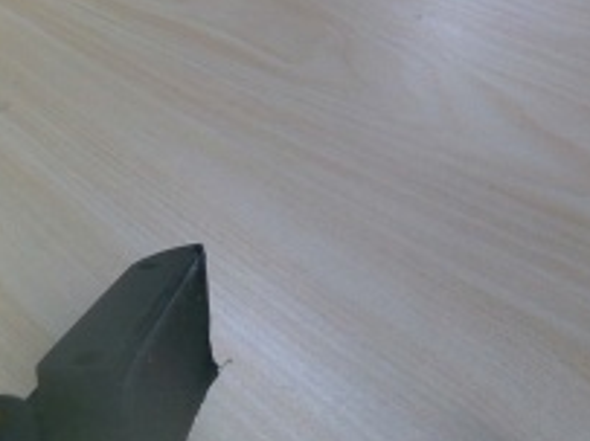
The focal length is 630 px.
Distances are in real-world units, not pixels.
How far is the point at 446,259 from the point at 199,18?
0.524 feet

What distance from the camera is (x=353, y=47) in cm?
23.8

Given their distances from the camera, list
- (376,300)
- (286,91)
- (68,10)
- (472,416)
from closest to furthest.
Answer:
(472,416), (376,300), (286,91), (68,10)

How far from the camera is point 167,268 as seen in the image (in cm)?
9.4

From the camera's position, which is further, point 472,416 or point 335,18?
point 335,18

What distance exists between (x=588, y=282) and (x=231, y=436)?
0.10m

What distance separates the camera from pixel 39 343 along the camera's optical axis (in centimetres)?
17.6

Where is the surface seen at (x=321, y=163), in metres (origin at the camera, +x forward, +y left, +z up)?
(0.201, -0.009, 0.018)

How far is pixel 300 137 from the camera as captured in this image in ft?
0.69

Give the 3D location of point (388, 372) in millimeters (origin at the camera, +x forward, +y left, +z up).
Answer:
(150, -23, -37)

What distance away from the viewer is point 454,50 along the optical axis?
227 mm

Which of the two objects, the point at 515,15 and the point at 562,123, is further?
the point at 515,15

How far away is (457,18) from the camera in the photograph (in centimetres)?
23.9

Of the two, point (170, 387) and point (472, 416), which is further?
point (472, 416)

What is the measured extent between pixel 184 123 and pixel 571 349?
0.15m

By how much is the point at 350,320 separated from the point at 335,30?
13.1cm

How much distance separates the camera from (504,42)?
0.739 feet

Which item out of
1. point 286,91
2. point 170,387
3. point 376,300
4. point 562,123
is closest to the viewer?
point 170,387

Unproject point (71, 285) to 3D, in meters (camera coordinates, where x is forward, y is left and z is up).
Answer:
(0.187, 0.063, -0.019)

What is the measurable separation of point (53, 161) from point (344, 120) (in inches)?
3.95

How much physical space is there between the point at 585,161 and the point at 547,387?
76 millimetres

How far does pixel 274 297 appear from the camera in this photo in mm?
171

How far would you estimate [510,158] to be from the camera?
0.19 meters
